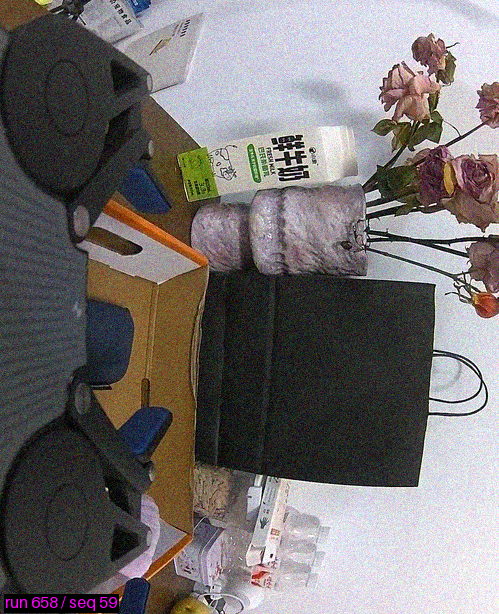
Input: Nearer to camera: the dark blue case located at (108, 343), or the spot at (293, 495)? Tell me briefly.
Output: Should be the dark blue case located at (108, 343).
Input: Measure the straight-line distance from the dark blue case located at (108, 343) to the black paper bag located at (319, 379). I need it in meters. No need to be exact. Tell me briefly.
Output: 0.24 metres
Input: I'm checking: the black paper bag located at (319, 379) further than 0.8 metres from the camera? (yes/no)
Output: no
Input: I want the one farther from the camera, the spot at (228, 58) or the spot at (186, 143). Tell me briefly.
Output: I'd go with the spot at (228, 58).
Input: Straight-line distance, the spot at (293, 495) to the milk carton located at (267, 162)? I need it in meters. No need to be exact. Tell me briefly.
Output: That's roughly 0.51 metres.
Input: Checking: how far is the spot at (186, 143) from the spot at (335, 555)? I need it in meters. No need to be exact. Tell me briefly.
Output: About 0.73 metres.
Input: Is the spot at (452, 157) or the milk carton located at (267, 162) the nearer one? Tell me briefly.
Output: The spot at (452, 157).
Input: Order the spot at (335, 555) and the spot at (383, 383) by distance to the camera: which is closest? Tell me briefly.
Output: Looks like the spot at (383, 383).
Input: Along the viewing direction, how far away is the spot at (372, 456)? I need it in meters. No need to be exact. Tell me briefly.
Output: About 0.30 metres.
